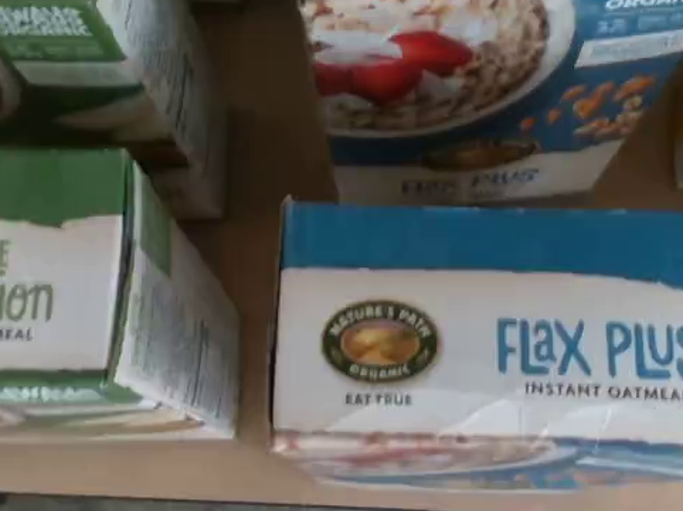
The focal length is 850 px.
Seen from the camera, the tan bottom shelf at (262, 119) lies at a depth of 44.9 centimeters.
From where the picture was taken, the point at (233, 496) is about 40.5 centimeters away.
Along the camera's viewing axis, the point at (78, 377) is 21.6 centimeters out.
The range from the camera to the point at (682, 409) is 20.6 centimeters.
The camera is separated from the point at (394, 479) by 31.3 centimeters.
